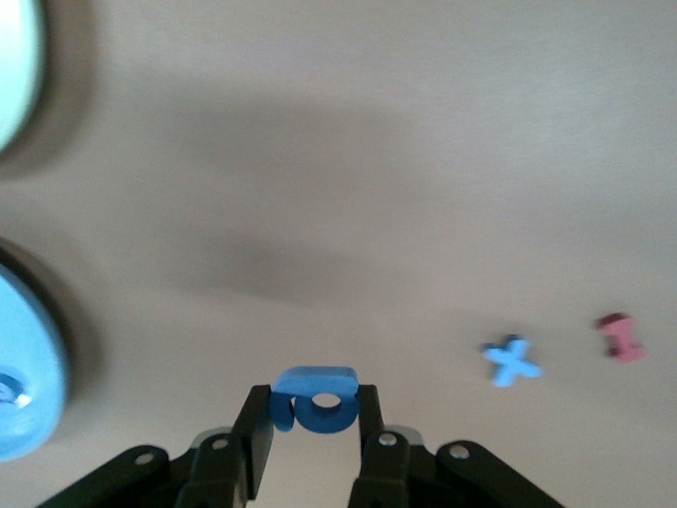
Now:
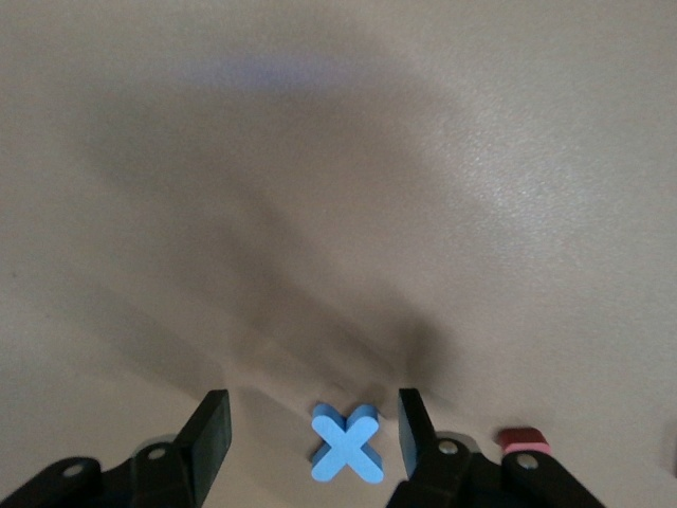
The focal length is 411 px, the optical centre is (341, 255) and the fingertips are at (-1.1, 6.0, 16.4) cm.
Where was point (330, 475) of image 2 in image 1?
[511, 381]
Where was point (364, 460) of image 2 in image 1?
[527, 366]
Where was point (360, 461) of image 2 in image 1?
[525, 368]
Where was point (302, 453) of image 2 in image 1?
[483, 376]
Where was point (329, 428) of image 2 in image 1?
[496, 355]
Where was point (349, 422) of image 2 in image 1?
[508, 347]
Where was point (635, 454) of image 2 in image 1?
out of view
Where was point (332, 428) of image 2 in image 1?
[498, 354]
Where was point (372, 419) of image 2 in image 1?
[521, 340]
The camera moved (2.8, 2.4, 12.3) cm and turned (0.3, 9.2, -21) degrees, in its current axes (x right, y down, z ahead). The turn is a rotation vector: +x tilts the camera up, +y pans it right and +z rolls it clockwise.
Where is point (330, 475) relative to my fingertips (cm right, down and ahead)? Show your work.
Match in image 1: (511, 381)
Lens distortion: small
Without the rotation = (511, 381) rotated by (-0.3, -9.2, 21) degrees = (386, 417)
Shift in y = 417 - 475 = -58 px
Pixels from centre = 417 - 255 = 162 px
Depth = (focal length × move down - pixels from centre × move ahead) / shift = (411 × 2.4 - 162 × 12.3) / (-58) = (986.4 - 1992.6) / (-58) = -1006.2 / (-58) = 17.3 cm
Right of the camera = (x - centre x) × depth / focal length = (330 - 341) × 17.3 / 411 = -0.5 cm
Down from the camera = (y - centre y) × depth / focal length = (475 - 255) × 17.3 / 411 = 9.3 cm
From the fingertips = (right, down, depth) - fingertips = (-0.5, 9.3, 17.3) - (-1.1, 6.0, 16.4) = (0.6, 3.3, 0.9) cm
Would the fingertips close on that exact spot? no
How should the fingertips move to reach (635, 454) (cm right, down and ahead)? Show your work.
Match in image 1: out of view, so can't triangulate
Depth ≈ 15.9 cm
Right of the camera ≈ 11.5 cm
Down from the camera ≈ 7.8 cm
From the fingertips = (right, down, depth) - fingertips = (11.5, 7.8, 15.9) - (-1.1, 6.0, 16.4) = (12.6, 1.8, -0.5) cm
Would the fingertips close on that exact spot? no
